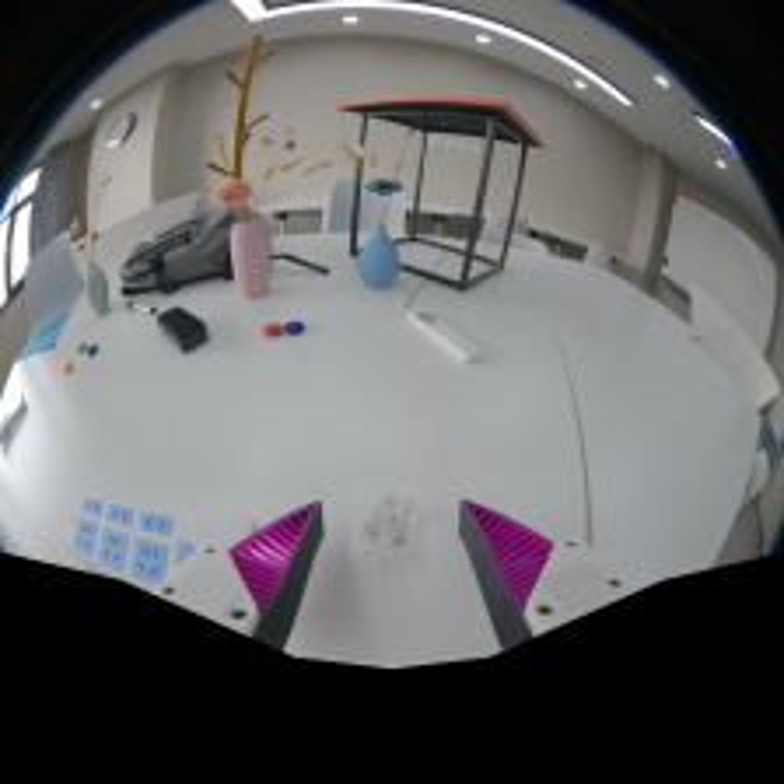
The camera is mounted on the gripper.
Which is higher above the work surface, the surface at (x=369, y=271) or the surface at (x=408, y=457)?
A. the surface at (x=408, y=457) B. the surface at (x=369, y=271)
B
